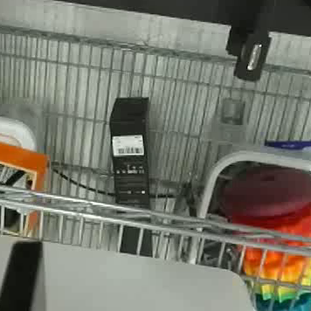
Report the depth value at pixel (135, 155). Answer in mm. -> It's roughly 1078 mm from the lens.
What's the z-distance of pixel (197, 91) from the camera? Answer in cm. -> 114.0 cm or so.
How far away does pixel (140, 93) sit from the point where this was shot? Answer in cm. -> The camera is 114.9 cm from pixel (140, 93).
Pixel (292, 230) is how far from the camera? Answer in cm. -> Pixel (292, 230) sits about 100.1 cm away.
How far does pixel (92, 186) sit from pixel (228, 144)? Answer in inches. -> About 10.7 in.
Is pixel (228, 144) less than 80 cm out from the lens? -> no
